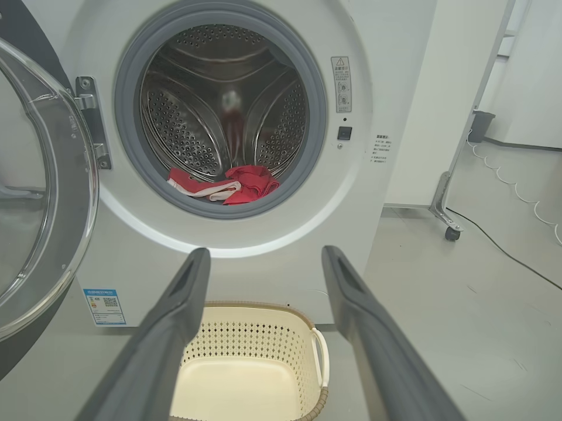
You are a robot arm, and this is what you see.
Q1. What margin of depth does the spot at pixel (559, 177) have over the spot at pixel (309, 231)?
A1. 1.698 meters

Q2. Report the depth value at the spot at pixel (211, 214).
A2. 0.518 meters

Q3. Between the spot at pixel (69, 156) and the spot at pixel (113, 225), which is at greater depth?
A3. the spot at pixel (113, 225)

